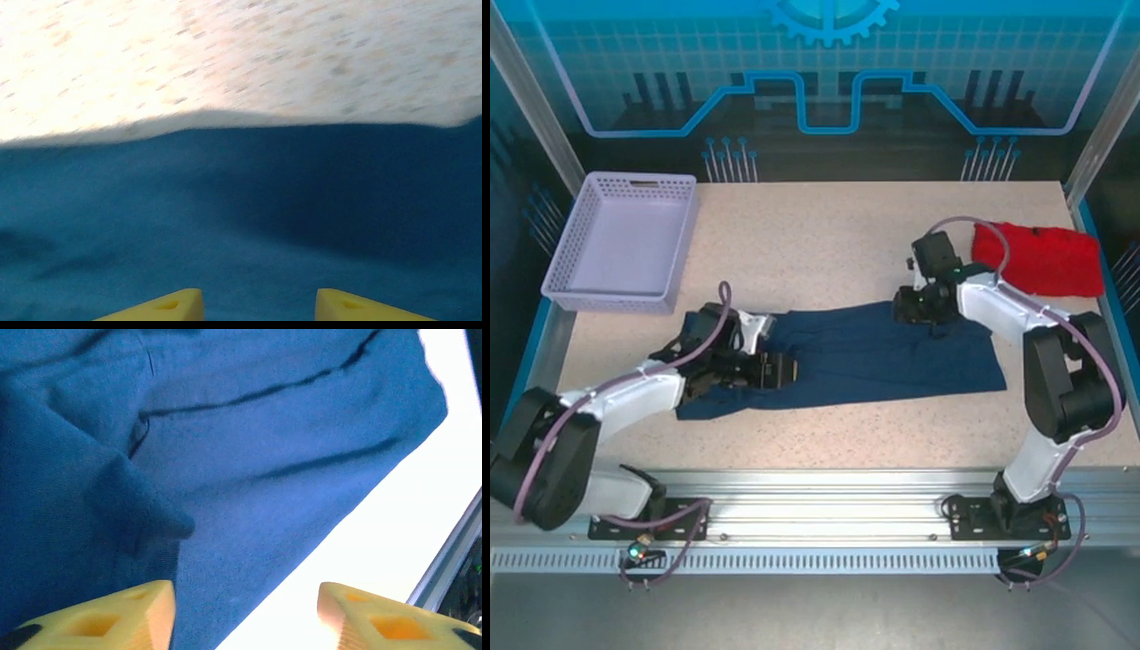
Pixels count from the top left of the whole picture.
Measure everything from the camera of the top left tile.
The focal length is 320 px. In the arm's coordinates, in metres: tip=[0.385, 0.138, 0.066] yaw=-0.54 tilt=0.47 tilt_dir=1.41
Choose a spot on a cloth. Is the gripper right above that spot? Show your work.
Cloth: at (253, 232)
Going straight down, the gripper lands at: (278, 264)
Offset right in the image: about -0.010 m
Offset up in the image: about 0.014 m
Image right, in the arm's axes = (cos(yaw), sin(yaw)) = (cos(-0.54), sin(-0.54)) = (0.858, -0.514)
Image up, in the arm's axes = (-sin(yaw), cos(yaw)) = (0.514, 0.858)
Move = offset right * image right + offset up * image up = -0.010 * (0.858, -0.514) + 0.014 * (0.514, 0.858) = (-0.001, 0.017) m
New position = tip + move = (0.385, 0.138) + (-0.001, 0.017) = (0.384, 0.155) m
Length of the move = sqrt((-0.001)^2 + 0.017^2) = 0.017 m
Lined up (within 0.02 m)? 0.017 < 0.02, so yes
